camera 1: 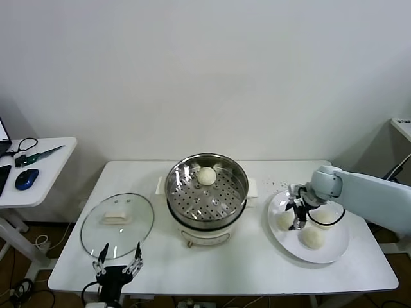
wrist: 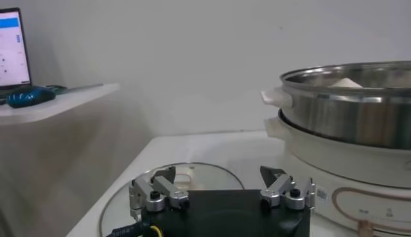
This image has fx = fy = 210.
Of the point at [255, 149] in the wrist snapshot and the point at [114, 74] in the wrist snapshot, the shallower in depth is the point at [255, 149] in the wrist snapshot.
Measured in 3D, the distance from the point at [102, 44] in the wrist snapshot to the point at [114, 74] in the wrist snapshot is 10.2 centimeters.
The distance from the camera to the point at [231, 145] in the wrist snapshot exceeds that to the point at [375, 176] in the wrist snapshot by 38.1 centimeters.
